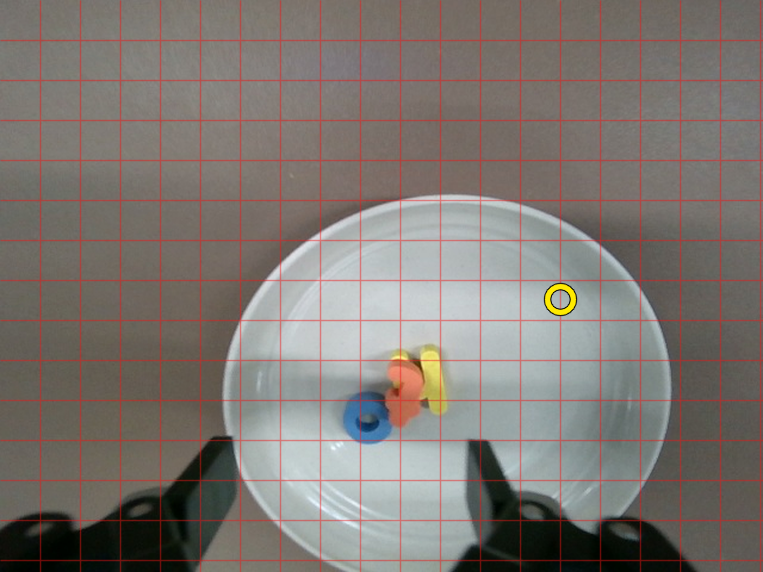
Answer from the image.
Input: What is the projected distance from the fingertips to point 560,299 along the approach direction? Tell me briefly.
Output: Point 560,299 is 5.0 cm ahead.
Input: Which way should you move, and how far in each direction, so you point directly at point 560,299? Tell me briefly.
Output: 9.1 cm to the right and 4.9 cm up, roughly.
